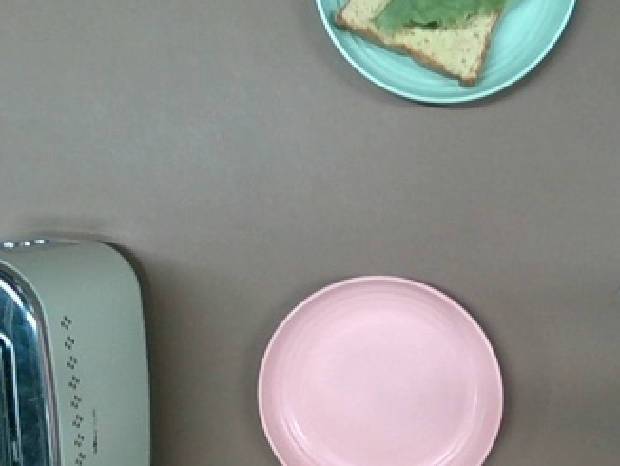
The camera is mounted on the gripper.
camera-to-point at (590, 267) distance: 57.1 cm.
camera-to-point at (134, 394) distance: 58.6 cm.
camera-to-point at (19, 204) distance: 64.5 cm.
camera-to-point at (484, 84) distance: 56.6 cm.
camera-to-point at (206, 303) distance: 62.5 cm.
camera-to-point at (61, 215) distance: 64.0 cm.
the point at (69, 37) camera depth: 63.1 cm.
